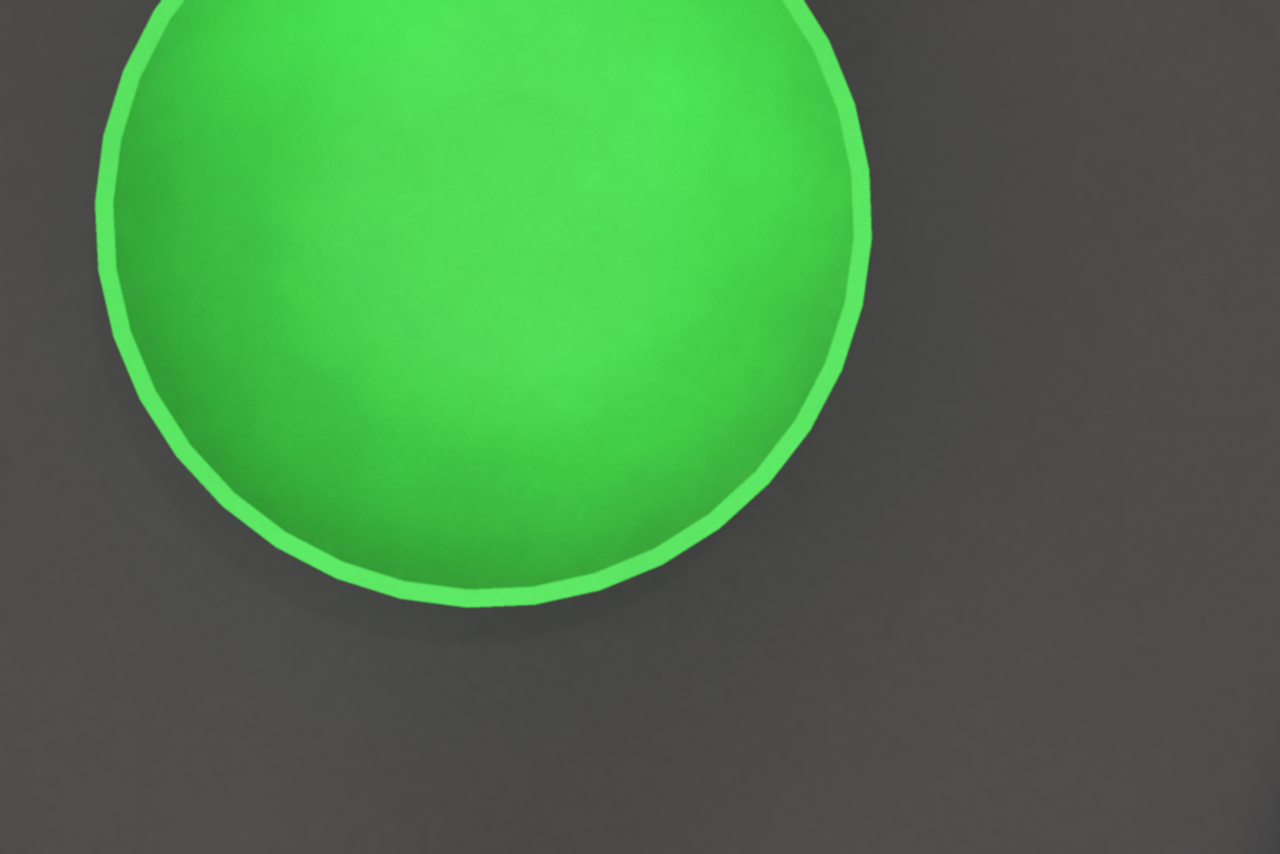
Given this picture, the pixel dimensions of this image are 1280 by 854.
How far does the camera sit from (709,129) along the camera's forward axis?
0.449 m

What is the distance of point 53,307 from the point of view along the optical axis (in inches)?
18.18

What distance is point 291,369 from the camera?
0.448 meters

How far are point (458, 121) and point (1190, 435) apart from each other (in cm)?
15.0

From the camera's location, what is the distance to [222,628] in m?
0.464

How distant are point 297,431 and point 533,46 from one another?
0.084 meters

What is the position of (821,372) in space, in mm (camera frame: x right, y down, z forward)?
(31, -9, 416)

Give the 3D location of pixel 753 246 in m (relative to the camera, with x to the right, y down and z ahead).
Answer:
(0.021, -0.033, 0.445)

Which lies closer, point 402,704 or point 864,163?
point 864,163

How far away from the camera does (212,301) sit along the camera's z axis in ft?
1.442

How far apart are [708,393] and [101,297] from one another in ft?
0.382

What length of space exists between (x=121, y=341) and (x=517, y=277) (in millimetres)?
78

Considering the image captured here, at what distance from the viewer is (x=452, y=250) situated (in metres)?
0.457

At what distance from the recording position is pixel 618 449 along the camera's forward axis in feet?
1.469

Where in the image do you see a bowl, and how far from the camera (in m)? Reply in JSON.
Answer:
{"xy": [483, 273], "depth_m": 0.457}

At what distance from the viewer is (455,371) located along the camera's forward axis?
0.458 metres

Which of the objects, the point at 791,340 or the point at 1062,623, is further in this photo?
the point at 1062,623
